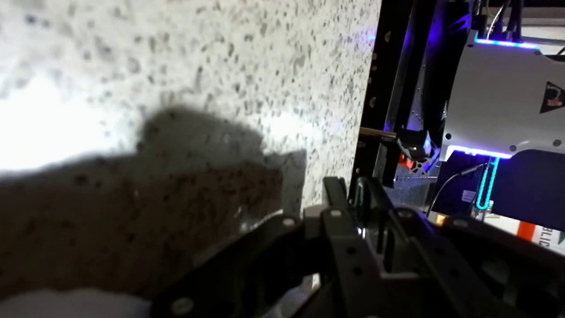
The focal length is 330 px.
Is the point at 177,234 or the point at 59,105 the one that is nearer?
the point at 59,105

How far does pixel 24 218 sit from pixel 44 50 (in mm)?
34

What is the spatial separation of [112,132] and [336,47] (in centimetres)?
12.9

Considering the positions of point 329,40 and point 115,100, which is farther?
point 329,40

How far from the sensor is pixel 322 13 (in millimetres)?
156

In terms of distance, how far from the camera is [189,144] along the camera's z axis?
0.103 m

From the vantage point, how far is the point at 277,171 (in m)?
0.153

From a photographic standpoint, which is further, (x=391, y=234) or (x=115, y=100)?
(x=391, y=234)

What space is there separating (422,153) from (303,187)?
182 mm

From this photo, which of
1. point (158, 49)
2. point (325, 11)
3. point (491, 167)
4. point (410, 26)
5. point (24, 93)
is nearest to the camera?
point (24, 93)

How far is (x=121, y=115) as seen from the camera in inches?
3.22

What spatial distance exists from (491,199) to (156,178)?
33.96 inches

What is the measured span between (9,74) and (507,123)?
0.476 meters

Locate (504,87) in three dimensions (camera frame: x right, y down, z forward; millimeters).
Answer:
(270, -87, 403)

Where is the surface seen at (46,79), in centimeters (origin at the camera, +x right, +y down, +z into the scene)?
(-4.6, -1.6, 6.7)

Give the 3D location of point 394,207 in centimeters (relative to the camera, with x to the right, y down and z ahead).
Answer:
(4.4, 1.9, 13.2)

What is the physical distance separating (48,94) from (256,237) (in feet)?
0.230

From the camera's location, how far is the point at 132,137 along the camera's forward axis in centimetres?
8.6

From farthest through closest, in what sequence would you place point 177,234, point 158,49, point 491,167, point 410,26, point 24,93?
point 491,167, point 410,26, point 177,234, point 158,49, point 24,93

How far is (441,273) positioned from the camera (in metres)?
0.087

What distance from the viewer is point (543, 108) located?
1.264 ft

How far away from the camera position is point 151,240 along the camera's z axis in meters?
0.098

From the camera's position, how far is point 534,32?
1302 millimetres
